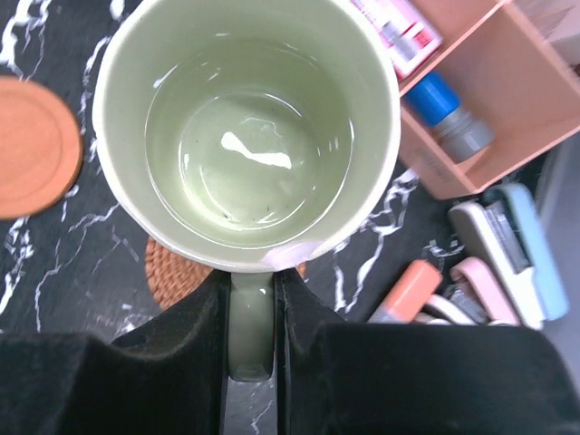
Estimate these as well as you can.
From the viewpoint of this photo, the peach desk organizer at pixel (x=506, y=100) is 0.26m away.
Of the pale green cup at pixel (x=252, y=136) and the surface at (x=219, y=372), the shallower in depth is the surface at (x=219, y=372).
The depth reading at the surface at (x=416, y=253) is 0.29m.
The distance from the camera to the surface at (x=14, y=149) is 0.24m.
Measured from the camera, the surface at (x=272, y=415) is 0.26m away.
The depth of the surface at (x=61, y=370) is 0.03m.
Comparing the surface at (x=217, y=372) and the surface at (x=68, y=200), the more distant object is the surface at (x=68, y=200).
